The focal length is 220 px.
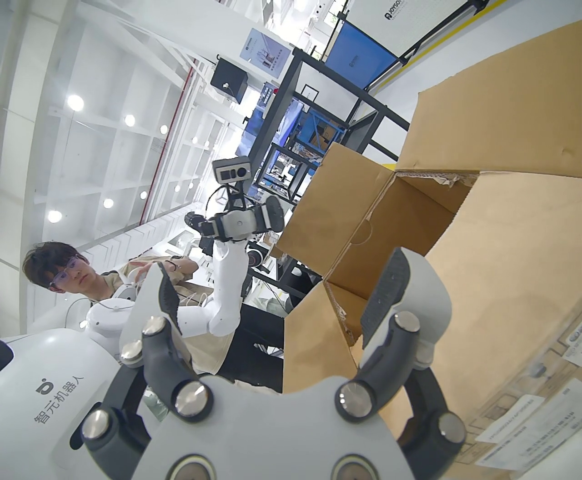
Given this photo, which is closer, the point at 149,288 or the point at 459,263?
the point at 149,288

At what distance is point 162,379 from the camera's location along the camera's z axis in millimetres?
63

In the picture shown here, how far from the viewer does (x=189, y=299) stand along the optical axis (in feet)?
3.117

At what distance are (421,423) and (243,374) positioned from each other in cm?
104.7

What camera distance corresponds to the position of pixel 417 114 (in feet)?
1.052

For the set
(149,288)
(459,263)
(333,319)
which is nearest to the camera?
(149,288)

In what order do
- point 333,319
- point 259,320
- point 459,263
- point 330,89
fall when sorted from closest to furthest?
point 459,263 < point 333,319 < point 259,320 < point 330,89

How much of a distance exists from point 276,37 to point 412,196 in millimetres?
3787

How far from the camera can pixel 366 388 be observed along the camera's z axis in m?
0.059

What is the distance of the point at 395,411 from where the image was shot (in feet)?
0.578

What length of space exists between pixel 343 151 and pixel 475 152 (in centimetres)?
20.2

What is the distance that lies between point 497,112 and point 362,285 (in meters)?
0.314

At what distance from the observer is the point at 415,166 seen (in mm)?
303

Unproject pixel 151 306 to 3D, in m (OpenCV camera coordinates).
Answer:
(-0.054, 0.027, 0.087)

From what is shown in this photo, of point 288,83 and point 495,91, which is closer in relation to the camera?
point 495,91

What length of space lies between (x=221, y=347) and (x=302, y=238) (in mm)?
714

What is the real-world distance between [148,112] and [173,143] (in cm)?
77.6

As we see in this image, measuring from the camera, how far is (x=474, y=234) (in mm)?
180

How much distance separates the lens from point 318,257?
422 mm

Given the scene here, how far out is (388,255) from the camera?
0.397 metres

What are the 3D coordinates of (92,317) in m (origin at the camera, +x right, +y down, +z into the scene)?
(-0.422, 0.167, 0.465)

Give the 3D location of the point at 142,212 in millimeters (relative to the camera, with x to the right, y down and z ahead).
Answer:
(-3489, -677, 5277)

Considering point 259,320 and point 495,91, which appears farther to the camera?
point 259,320
